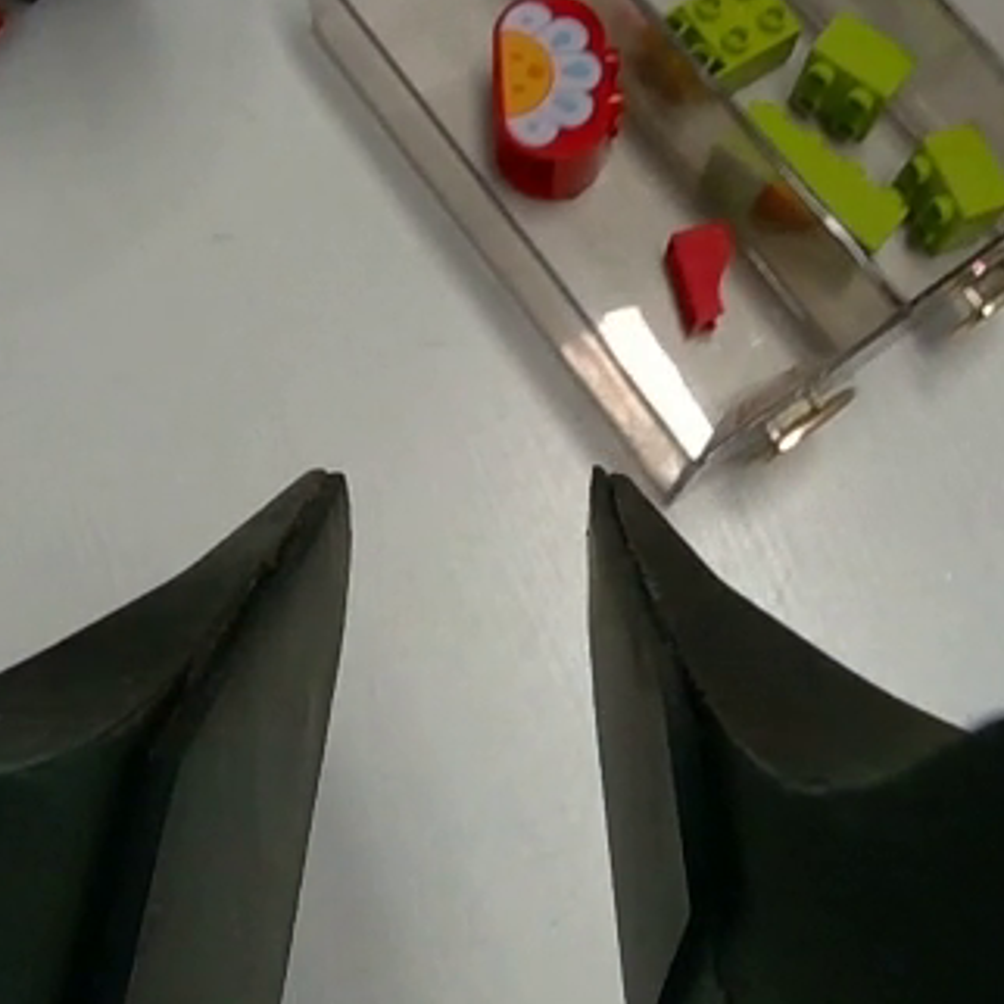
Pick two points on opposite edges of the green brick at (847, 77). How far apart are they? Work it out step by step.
Actual span: about 3.1 cm
Opposite edges: (812, 52), (885, 104)
Span in pixels = sqrt((885 - 812)^2 + (104 - 52)^2) = 90 px
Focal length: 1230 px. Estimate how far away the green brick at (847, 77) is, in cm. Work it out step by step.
Depth = focal length * actual span / span in pixels = 1230 * 3.1 / 90 = 42.4 cm
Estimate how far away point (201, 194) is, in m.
0.432
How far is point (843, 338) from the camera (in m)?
0.405
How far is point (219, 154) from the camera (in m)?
0.437
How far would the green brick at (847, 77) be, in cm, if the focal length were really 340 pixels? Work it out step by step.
Depth = focal length * actual span / span in pixels = 340 * 3.1 / 90 = 11.7 cm
